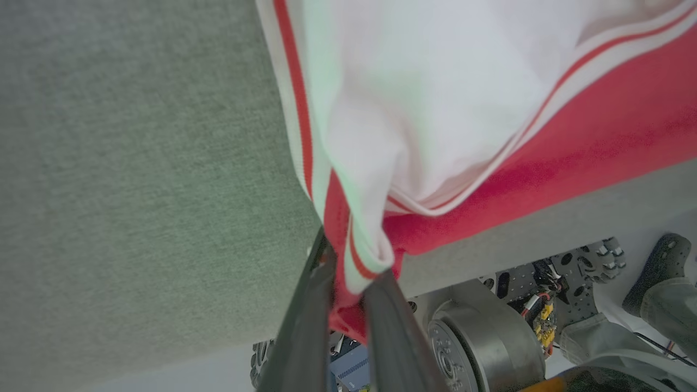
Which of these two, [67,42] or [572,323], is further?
[572,323]

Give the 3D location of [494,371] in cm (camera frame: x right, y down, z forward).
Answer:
(15.5, 19.3, 26.9)

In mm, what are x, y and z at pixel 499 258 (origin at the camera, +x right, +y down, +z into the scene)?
(96, 45, 164)

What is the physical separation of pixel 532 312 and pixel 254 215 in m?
0.51

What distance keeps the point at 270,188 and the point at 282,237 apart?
0.03m

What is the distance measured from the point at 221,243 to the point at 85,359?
10.8 centimetres

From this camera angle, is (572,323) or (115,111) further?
(572,323)

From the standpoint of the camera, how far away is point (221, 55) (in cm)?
9.0

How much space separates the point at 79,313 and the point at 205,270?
0.07 meters

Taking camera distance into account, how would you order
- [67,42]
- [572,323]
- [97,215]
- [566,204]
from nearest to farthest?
[67,42]
[97,215]
[566,204]
[572,323]

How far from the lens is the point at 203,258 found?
0.409ft

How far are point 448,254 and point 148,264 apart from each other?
0.504 feet

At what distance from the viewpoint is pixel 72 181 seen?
0.323 feet

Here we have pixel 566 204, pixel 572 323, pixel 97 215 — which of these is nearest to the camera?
pixel 97 215

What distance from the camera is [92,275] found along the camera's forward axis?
117mm

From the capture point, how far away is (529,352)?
27.8cm

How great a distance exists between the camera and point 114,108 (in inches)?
3.55

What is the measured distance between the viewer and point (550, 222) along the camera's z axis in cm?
15.8

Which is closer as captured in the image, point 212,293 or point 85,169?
point 85,169

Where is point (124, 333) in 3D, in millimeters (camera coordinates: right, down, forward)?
(-113, 76, 132)

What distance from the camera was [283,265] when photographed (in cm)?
13.2

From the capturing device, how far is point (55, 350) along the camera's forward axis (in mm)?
130

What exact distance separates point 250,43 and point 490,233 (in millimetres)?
151
